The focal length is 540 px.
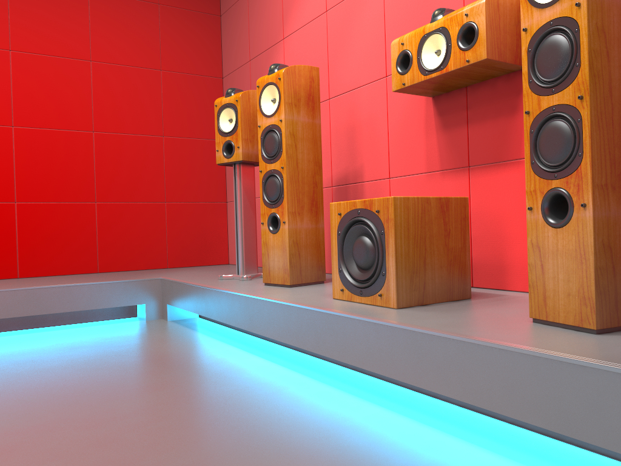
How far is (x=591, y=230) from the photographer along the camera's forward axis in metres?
1.24

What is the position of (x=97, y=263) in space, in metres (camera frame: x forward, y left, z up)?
(3.81, 1.51, -0.22)

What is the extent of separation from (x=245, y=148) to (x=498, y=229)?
141 cm

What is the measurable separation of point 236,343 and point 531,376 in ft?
5.23

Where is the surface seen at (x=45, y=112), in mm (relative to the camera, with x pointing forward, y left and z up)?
(3646, 1795, 816)

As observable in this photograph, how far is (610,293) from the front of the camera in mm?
1251

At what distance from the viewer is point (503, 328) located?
53.0 inches

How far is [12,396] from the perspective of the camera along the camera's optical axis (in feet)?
5.75

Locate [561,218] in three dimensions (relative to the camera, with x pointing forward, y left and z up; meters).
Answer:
(1.35, -0.63, 0.04)

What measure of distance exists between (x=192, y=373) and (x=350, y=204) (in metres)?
0.84

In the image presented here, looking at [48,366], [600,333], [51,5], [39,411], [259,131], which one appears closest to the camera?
[600,333]

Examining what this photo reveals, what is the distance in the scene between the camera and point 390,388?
5.60 feet

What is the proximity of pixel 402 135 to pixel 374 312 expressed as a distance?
1160 millimetres

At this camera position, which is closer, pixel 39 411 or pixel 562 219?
pixel 562 219

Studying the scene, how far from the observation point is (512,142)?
204 centimetres

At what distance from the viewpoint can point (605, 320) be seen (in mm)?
1245

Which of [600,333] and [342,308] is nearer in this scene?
[600,333]

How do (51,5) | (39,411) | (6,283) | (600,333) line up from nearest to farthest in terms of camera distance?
(600,333), (39,411), (6,283), (51,5)

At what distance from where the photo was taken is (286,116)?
96.5 inches

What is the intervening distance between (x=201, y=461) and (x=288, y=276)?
50.7 inches

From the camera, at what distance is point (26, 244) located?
3574 millimetres

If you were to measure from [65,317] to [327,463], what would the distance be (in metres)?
2.45

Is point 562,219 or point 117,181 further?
point 117,181
